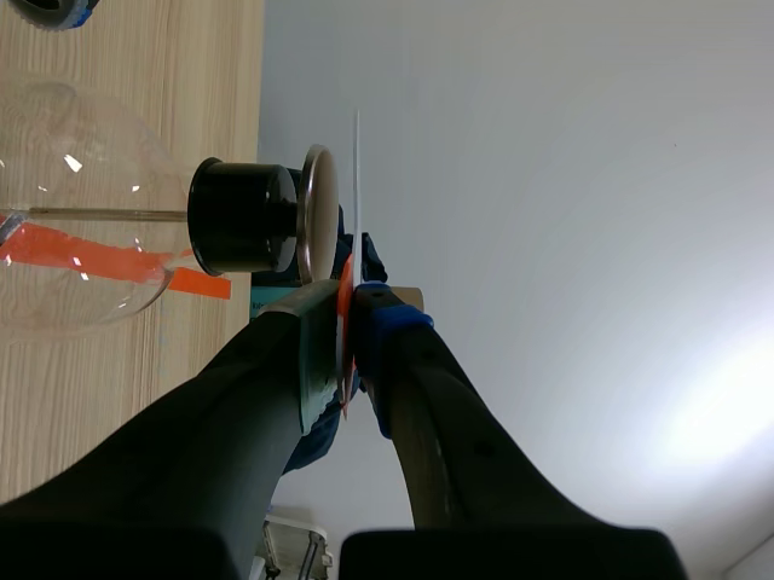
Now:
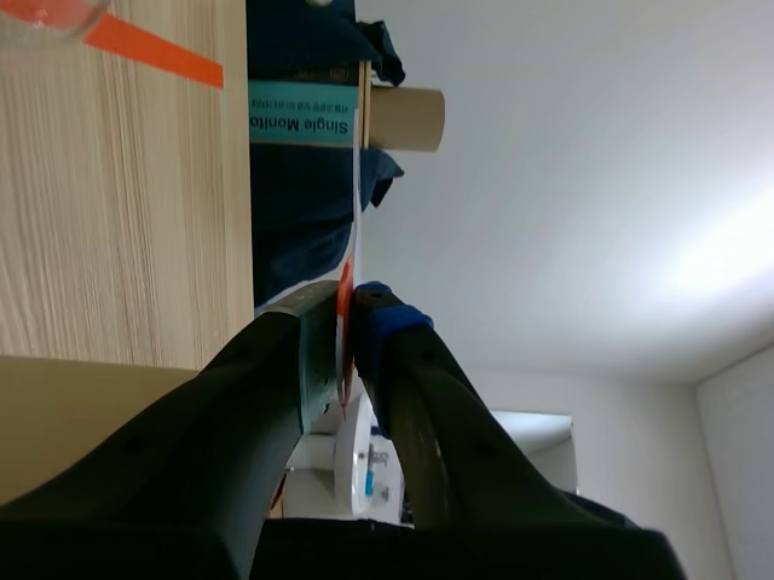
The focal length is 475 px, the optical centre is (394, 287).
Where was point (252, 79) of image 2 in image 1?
[253, 286]
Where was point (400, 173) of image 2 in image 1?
hidden
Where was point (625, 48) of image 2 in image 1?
[577, 244]
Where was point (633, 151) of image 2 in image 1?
[602, 328]
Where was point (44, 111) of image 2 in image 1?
[88, 338]
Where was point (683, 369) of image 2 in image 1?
[707, 553]
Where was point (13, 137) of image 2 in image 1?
[61, 361]
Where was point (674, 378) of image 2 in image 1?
[700, 565]
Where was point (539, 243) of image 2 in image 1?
[529, 419]
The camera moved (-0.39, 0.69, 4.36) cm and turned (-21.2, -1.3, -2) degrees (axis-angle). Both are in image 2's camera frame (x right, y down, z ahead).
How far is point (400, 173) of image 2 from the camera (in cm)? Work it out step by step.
Match in image 1: hidden, so can't triangulate
Depth ≈ 71.7 cm
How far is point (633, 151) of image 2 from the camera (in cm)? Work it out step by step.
Match in image 1: (602, 328)
Lens distortion: small
With the camera's turn undone = (602, 328) rotated by (21.2, 1.3, 2) degrees = (624, 156)
Shift in x = 624 - 633 = -9 px, too small to triangulate
Depth ≈ 113.6 cm
